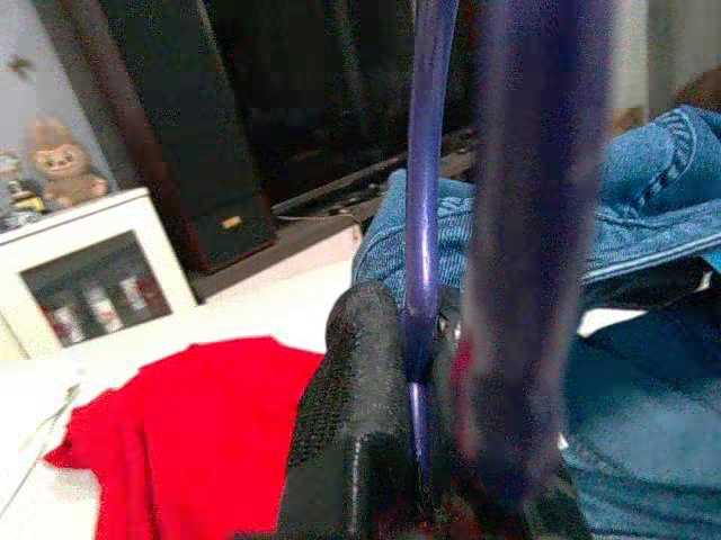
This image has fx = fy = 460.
relative depth pixel column 180, row 289 wrt pixel column 504, row 335 - 1094 mm
sensor-to-pixel column 100, row 467 distance - 373 mm
pixel column 504, row 335 ↔ pixel column 100, row 467 distance - 417 mm
